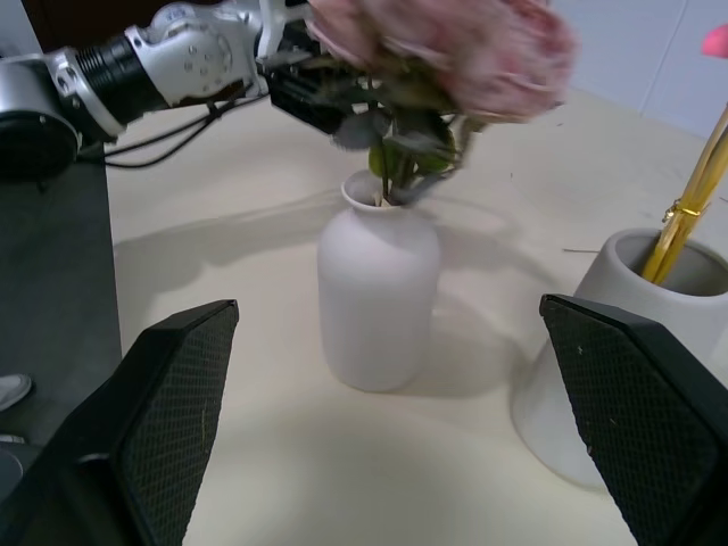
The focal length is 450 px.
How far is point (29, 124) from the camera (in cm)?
28.3
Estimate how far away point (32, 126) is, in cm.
28.4
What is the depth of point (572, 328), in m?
0.091
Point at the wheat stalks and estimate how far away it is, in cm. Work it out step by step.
Location: (684, 209)
Opposite edges: (684, 190), (707, 203)
Size in pixels = sqrt((707 - 684)**2 + (203 - 190)**2) = 26 px
Real size ~ 1.1 cm
Distance = focal length * real size / size in pixels = 450 * 1.1 / 26 = 19.0 cm
